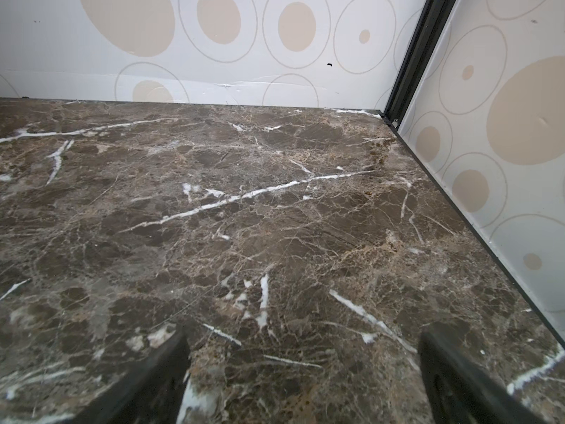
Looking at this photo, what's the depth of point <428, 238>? 234 mm.
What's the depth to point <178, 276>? 195 mm.
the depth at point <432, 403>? 79 mm.
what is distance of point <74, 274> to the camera 192 mm.
